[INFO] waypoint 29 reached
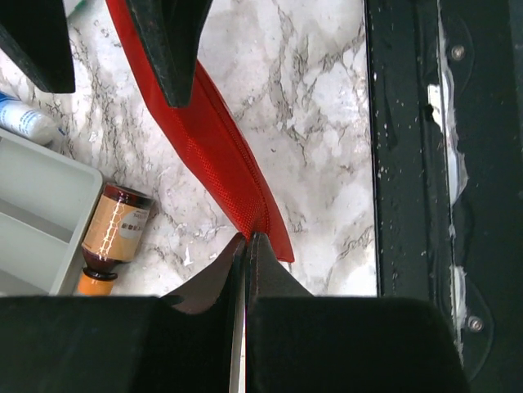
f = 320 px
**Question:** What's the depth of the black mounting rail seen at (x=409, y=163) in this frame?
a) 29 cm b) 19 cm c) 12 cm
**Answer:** a

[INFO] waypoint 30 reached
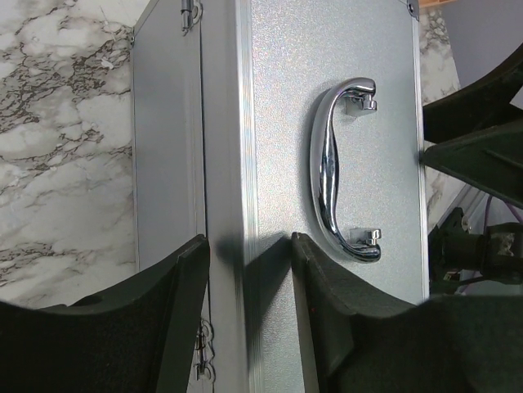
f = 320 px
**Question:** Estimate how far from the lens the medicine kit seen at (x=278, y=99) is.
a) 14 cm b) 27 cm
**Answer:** a

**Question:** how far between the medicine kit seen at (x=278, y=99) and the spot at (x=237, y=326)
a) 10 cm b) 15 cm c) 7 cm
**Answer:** a

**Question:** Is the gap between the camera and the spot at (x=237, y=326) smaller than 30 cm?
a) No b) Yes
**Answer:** b

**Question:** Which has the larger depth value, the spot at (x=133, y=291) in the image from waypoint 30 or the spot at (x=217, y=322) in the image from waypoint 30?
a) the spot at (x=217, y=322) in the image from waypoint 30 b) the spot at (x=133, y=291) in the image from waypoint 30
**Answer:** a

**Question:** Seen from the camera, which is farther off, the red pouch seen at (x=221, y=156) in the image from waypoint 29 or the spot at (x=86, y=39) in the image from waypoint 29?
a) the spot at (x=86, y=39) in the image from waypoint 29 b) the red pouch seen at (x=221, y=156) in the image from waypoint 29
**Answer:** a

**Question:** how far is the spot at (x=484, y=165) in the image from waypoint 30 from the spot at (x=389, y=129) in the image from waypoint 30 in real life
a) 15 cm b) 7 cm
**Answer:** b

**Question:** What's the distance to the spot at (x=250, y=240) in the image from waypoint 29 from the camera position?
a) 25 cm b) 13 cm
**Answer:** b

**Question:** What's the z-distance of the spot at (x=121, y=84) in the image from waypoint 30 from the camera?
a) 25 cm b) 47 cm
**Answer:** a

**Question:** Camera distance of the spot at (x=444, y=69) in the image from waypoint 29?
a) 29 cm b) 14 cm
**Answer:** a

